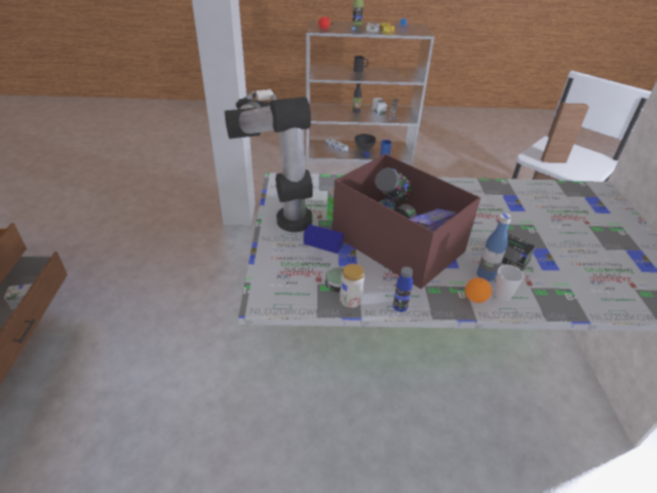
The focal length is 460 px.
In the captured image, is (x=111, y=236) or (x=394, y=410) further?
(x=111, y=236)

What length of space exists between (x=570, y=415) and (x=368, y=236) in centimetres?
118.4

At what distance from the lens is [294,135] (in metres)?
1.439

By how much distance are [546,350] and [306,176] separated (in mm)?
1424

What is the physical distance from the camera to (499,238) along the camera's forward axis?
1367mm

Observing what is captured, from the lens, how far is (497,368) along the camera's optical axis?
2049 millimetres

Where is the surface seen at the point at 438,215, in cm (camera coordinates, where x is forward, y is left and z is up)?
(146.2, -34.9, 9.9)

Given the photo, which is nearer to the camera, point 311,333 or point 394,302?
point 394,302

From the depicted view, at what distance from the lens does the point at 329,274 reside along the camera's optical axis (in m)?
1.410

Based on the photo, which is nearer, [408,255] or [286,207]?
[408,255]

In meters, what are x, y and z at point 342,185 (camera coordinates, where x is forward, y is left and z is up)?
(1.466, -0.044, 0.193)

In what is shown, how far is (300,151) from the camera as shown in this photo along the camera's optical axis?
147.8 centimetres

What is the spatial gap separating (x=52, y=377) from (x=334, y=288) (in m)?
1.363

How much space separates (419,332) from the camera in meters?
2.193

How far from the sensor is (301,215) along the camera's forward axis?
1614 millimetres

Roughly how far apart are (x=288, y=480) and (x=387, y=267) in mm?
848

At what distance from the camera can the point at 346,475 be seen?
65.71 inches
